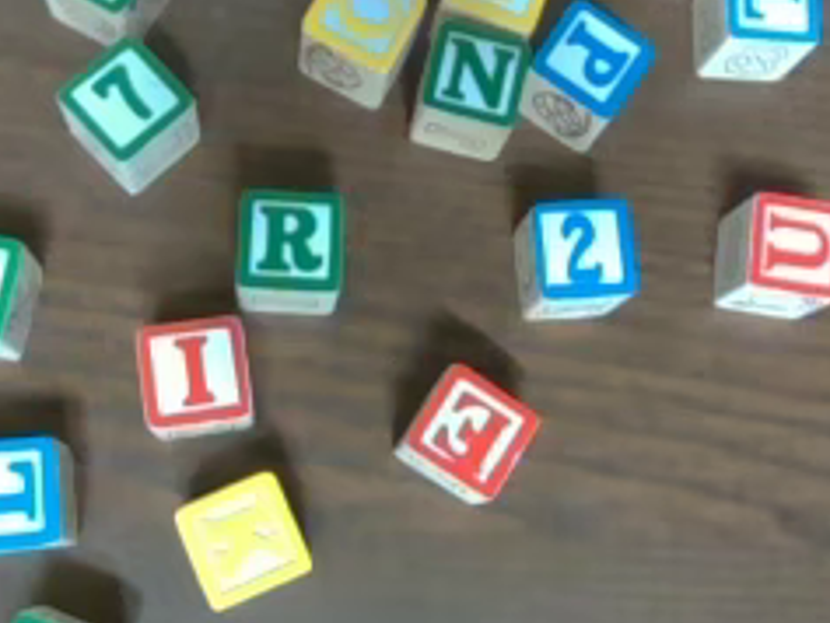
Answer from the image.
estimated width of the yellow block located at <239, 526>	3.1 centimeters
